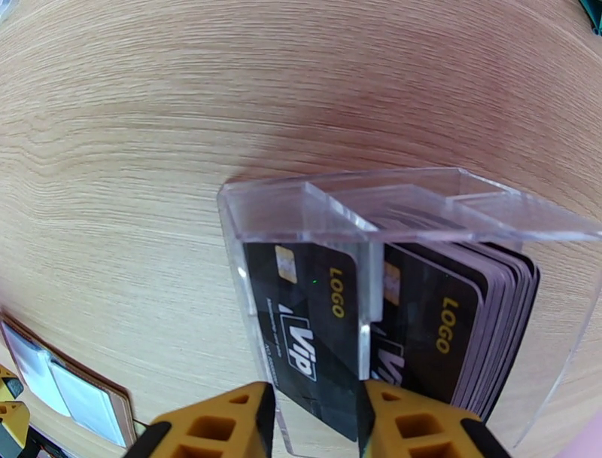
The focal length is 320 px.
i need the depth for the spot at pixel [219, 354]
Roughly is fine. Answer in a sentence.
Seen from the camera, the spot at pixel [219, 354] lies at a depth of 15 centimeters.
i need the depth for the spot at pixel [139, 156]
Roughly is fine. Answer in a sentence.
Seen from the camera, the spot at pixel [139, 156] lies at a depth of 11 centimeters.
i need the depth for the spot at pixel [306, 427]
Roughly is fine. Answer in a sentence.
Seen from the camera, the spot at pixel [306, 427] lies at a depth of 17 centimeters.
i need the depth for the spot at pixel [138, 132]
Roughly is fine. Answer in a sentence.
Seen from the camera, the spot at pixel [138, 132] lies at a depth of 11 centimeters.
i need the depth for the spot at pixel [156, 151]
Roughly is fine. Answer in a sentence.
Seen from the camera, the spot at pixel [156, 151] lies at a depth of 11 centimeters.
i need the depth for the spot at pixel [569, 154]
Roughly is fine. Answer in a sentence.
Seen from the camera, the spot at pixel [569, 154] lies at a depth of 10 centimeters.
